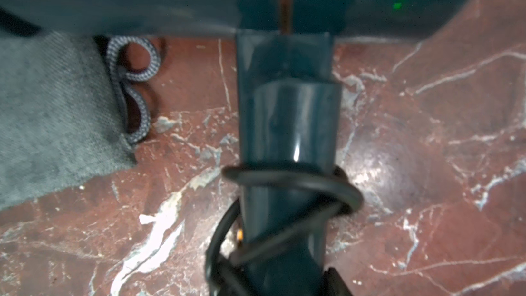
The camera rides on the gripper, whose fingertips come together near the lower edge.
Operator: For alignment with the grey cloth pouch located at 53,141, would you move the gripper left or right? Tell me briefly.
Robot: Left, I think.
